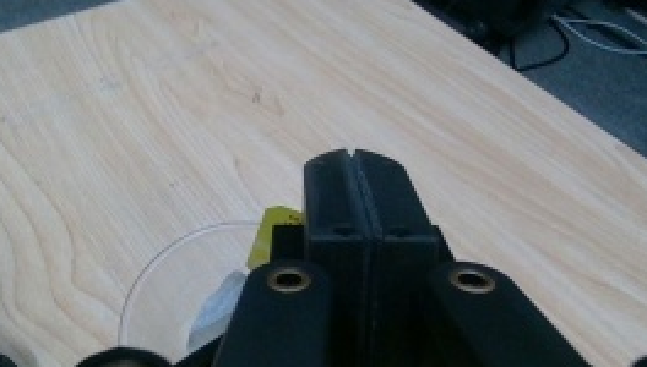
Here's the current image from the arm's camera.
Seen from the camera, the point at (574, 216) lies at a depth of 34 centimetres.
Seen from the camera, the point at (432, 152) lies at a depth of 35 centimetres.
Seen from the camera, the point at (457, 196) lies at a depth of 33 centimetres.
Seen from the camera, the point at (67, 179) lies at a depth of 28 centimetres.
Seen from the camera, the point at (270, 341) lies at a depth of 6 centimetres.
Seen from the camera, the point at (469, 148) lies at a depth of 36 centimetres.
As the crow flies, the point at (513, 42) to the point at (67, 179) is 159 centimetres.
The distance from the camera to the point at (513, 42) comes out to 164 centimetres.
